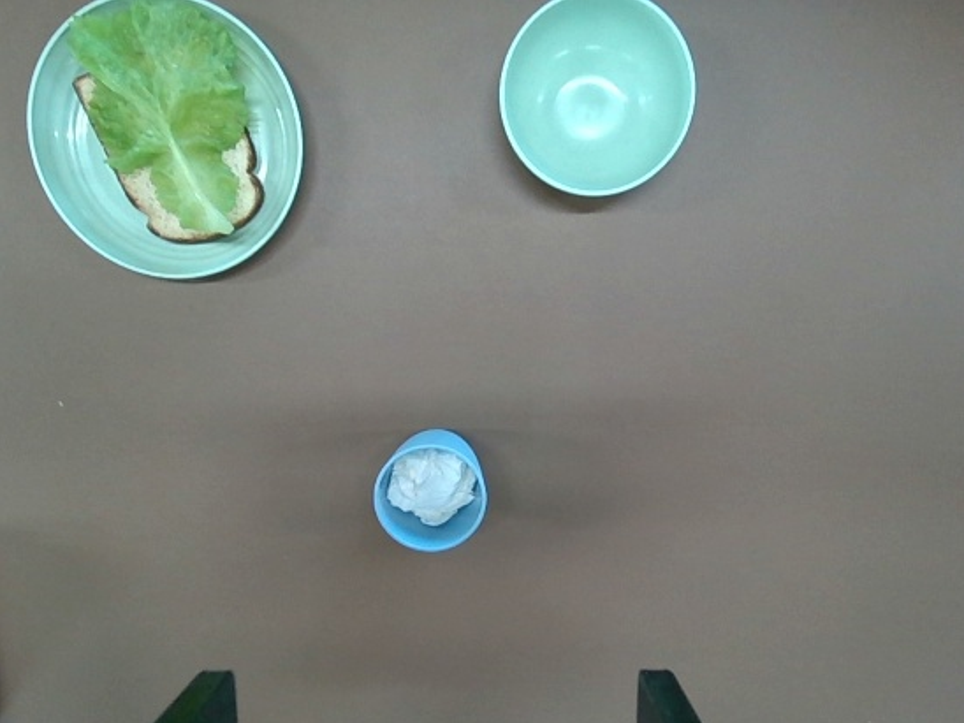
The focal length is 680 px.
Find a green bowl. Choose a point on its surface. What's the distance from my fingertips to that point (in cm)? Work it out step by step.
Where the fingertips would meet: pixel (439, 685), depth ≈ 16.4 cm
Green bowl: pixel (600, 73), depth ≈ 50.1 cm
Ahead = object depth − fingertip depth = 50.1 − 16.4 = 33.7 cm
Right of the fingertips ≈ 9.8 cm
Down from the fingertips ≈ -32.5 cm
Distance = √(ahead² + right² + down²) = √(33.7² + 9.8² + (-32.5)²) = 47.8 cm
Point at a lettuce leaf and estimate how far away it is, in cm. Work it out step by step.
Pixel: (169, 108)
Opposite edges: (99, 138), (245, 98)
Span in the image = √((245 − 99)² + (138 − 98)²) = 151 px
Actual span ≈ 11.2 cm
Distance from the camera = focal length × actual span / span in the image = 680 × 11.2 / 151 = 50.4 cm
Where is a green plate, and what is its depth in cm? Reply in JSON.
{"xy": [80, 183], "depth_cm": 51.0}
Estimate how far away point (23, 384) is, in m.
0.558
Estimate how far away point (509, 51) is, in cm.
46.8
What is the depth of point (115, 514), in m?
0.585
